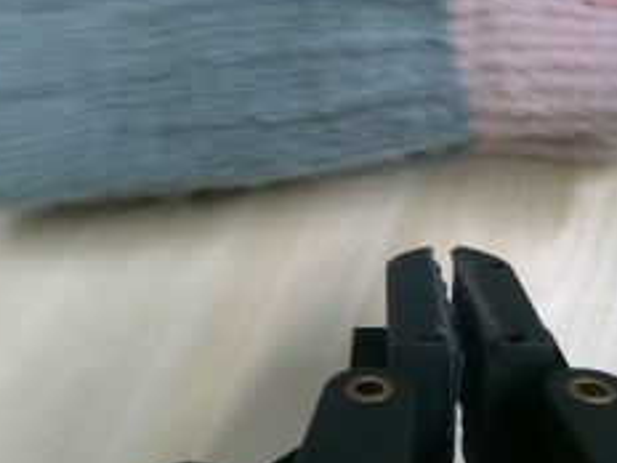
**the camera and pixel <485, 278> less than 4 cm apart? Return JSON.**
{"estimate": false}

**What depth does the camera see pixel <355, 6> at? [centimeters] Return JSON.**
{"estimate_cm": 14.3}

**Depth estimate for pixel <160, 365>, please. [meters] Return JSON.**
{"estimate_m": 0.123}

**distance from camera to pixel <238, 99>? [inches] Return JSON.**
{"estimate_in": 5.5}

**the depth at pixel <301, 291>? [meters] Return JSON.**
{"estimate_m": 0.131}

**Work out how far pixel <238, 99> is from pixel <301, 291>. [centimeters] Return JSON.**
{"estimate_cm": 4.7}

